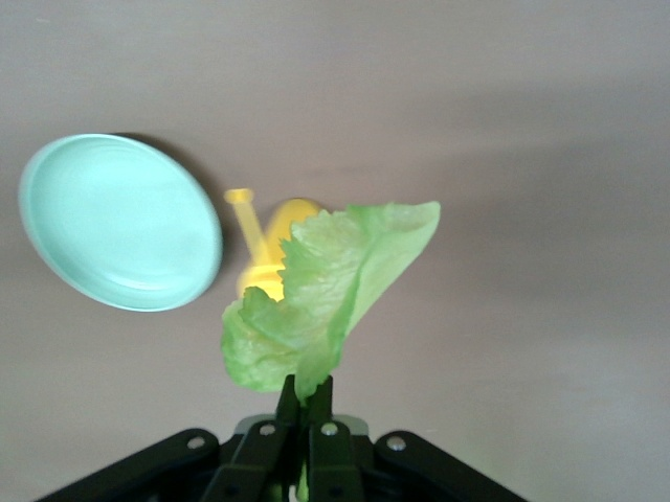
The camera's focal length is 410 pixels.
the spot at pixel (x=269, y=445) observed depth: 11.1 cm
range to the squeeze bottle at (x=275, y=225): 36.4 cm
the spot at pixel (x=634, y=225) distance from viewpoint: 40.5 cm
